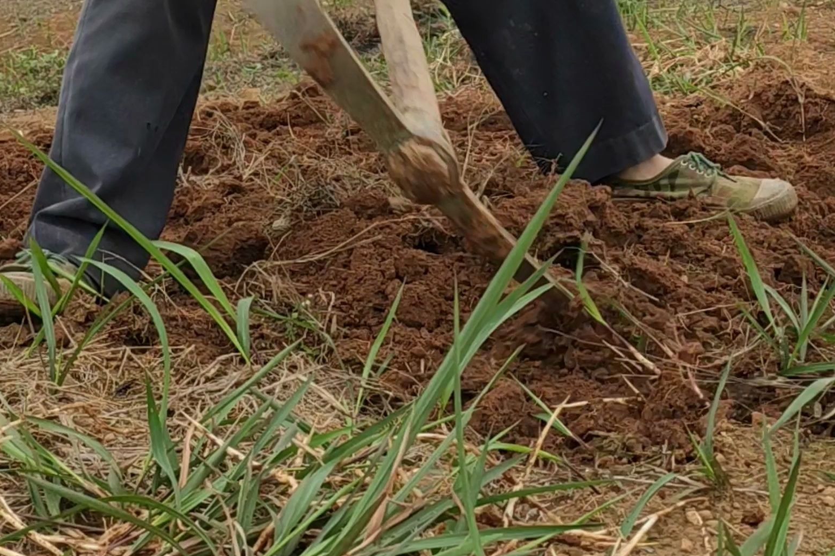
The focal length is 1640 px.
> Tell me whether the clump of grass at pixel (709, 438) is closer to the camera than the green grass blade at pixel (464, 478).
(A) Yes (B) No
(B)
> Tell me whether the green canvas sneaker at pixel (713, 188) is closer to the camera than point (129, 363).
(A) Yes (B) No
(B)
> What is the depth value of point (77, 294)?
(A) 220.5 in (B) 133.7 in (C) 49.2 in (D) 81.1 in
(D)
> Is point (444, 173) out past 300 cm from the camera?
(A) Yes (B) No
(B)
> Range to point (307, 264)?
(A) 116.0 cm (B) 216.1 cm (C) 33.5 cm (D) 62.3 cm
(B)
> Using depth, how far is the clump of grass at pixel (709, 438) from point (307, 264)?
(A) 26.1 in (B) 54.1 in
(A)
